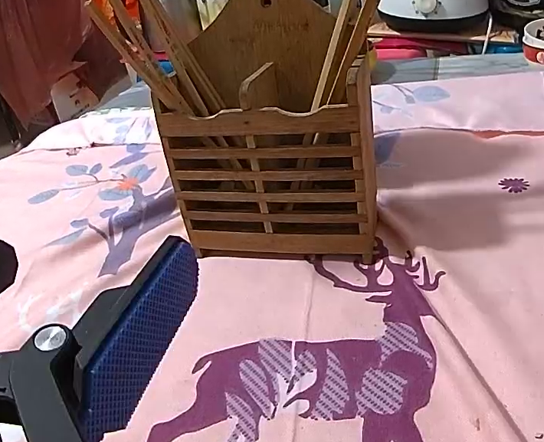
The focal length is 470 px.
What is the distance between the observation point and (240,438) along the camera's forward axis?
0.23 m

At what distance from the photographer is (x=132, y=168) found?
0.53m

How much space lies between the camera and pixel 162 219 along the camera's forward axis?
422 mm

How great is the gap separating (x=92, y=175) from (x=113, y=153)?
0.06m

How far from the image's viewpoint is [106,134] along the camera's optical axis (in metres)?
0.62

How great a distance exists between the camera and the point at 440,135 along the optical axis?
450 millimetres

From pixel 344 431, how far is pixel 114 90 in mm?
2261

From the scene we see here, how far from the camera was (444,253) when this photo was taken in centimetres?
31.1

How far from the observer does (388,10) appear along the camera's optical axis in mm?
817

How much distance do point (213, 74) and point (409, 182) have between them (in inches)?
7.45

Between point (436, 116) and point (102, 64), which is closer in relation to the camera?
point (436, 116)

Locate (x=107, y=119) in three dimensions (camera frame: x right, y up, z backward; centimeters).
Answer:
(-24.5, 13.4, -65.4)

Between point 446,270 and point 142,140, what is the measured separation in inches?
16.92

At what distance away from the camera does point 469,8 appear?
0.75m

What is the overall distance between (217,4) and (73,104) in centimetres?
135.5

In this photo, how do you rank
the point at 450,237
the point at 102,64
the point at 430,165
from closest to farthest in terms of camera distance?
the point at 450,237 < the point at 430,165 < the point at 102,64

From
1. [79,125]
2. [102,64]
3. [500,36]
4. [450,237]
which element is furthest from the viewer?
[102,64]

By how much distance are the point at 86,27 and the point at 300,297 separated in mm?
2079

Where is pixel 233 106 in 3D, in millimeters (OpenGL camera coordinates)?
(-31, 87, -359)

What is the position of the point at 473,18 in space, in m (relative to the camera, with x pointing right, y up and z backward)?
(0.368, 0.372, -0.758)

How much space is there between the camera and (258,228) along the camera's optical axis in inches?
13.66

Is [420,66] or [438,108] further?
[420,66]

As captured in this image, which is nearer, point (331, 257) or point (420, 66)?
point (331, 257)
